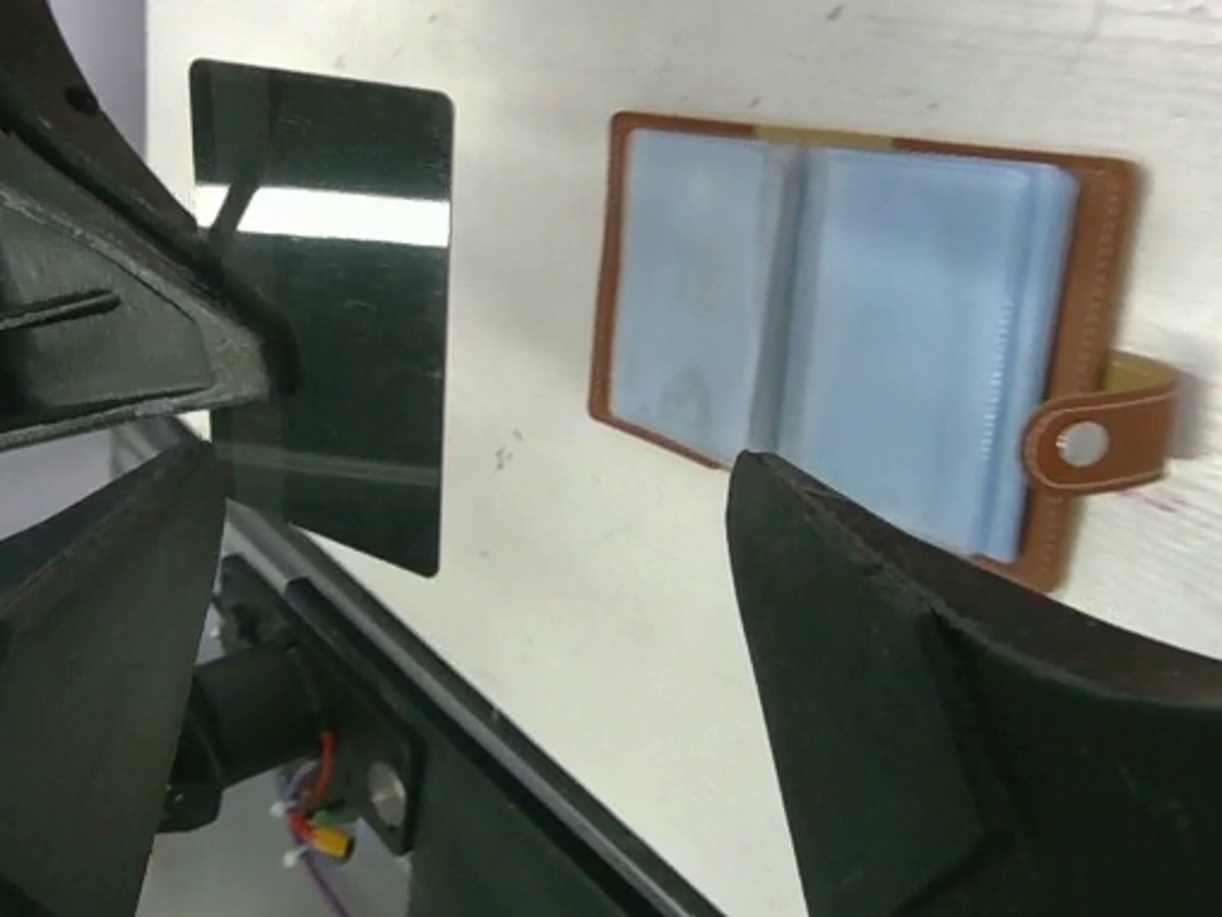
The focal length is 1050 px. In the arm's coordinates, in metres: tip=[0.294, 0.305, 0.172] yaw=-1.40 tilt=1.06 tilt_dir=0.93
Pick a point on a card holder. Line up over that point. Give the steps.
Card holder: pixel (780, 321)
Going straight down, the gripper lands at: (991, 339)
Offset right in the image ≈ -0.061 m
Offset up in the image ≈ -0.005 m
Image right, in the arm's axes = (cos(yaw), sin(yaw)) = (cos(-1.40), sin(-1.40)) = (0.170, -0.985)
Image up, in the arm's axes = (-sin(yaw), cos(yaw)) = (0.985, 0.170)
Move = offset right * image right + offset up * image up = -0.061 * (0.170, -0.985) + (-0.005) * (0.985, 0.170) = (-0.015, 0.059) m
New position = tip + move = (0.294, 0.305) + (-0.015, 0.059) = (0.279, 0.364) m
Length of the move = sqrt((-0.015)^2 + 0.059^2) = 0.061 m
Lined up before the move (within 0.02 m)? 0.061 >= 0.02, so no
